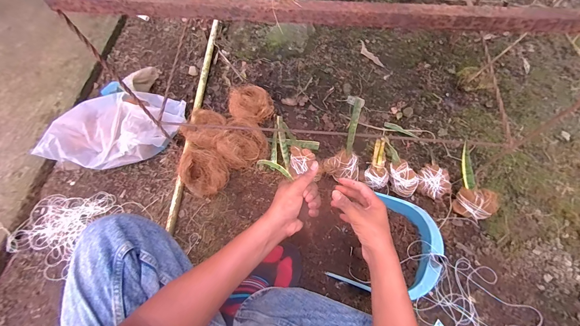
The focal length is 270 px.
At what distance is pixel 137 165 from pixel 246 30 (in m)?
0.59

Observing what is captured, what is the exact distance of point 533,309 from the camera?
26.81 inches

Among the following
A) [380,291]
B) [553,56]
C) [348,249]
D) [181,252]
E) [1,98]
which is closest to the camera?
[380,291]

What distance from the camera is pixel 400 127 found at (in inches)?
33.76

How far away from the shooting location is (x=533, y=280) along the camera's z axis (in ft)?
2.34

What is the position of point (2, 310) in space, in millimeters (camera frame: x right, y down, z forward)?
(-685, 352, 654)

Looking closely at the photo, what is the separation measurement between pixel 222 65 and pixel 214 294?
2.577 feet

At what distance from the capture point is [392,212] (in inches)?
28.99

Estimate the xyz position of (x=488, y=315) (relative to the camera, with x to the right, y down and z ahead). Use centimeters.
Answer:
(48.6, 37.4, 67.4)

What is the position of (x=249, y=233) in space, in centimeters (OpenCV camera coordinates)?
(-7.0, 12.0, 47.0)

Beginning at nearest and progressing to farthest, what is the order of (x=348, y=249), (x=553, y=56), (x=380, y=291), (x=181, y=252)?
(x=380, y=291) → (x=181, y=252) → (x=348, y=249) → (x=553, y=56)

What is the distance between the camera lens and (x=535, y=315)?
0.68m

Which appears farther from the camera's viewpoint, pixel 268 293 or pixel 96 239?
pixel 268 293

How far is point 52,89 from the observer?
89.0 centimetres

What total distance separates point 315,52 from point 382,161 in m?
0.50

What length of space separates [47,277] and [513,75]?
1542 mm

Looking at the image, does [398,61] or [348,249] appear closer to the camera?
[348,249]

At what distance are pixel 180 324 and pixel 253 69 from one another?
80.3cm

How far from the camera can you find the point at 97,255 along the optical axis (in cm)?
43.7

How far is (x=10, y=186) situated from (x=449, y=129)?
4.177 ft

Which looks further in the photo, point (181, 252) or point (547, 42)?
point (547, 42)

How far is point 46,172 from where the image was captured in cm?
77.2

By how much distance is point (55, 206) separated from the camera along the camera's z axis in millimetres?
747
